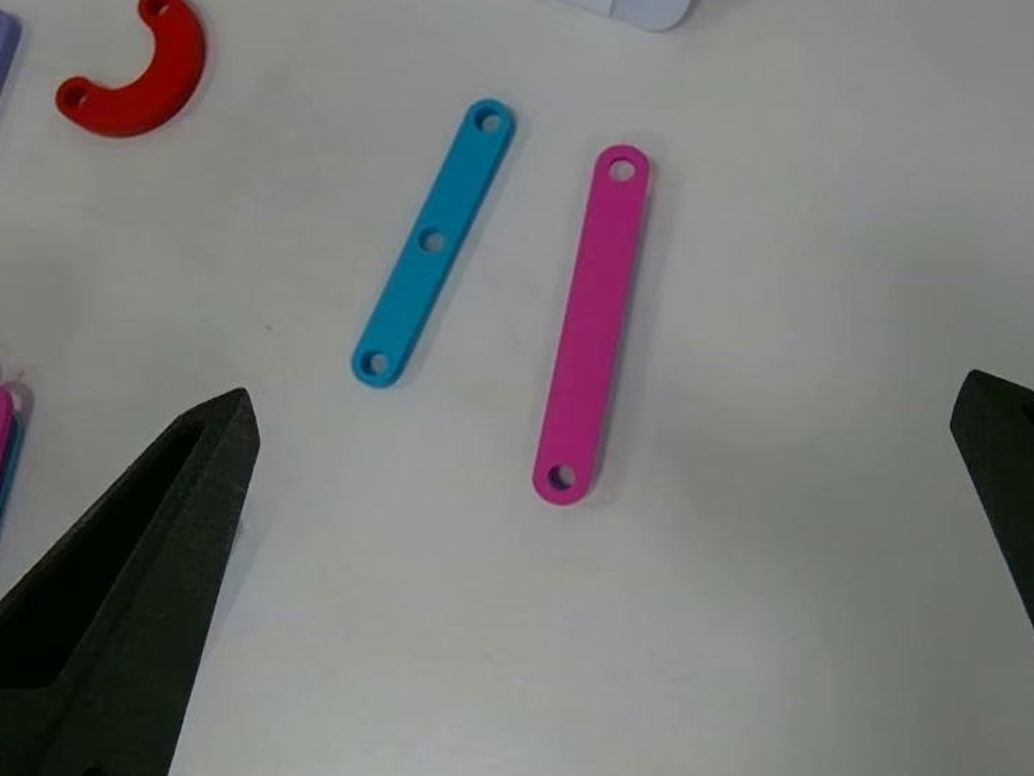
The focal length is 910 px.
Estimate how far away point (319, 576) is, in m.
0.332
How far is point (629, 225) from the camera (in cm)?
32.7
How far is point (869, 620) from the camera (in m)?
0.303
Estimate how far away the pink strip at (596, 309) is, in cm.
33.2
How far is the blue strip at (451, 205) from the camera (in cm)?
34.9
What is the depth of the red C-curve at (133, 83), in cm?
37.6
